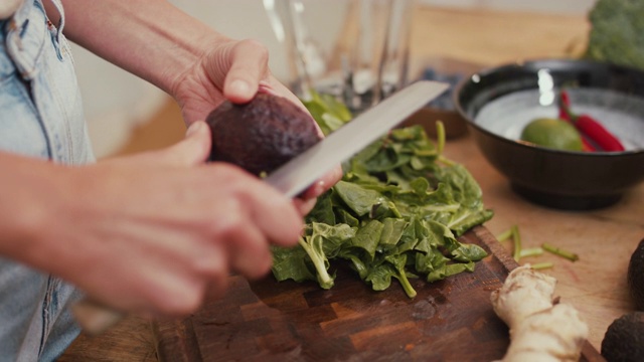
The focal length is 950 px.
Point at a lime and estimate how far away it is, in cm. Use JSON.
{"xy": [552, 134], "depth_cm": 95.9}
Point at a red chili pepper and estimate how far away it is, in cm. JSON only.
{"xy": [589, 127], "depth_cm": 101.7}
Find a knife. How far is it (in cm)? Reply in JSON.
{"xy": [308, 168], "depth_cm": 64.6}
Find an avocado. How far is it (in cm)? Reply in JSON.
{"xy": [261, 133], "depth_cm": 67.3}
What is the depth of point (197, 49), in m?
0.818
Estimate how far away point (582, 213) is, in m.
0.967
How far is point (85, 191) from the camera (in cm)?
54.7
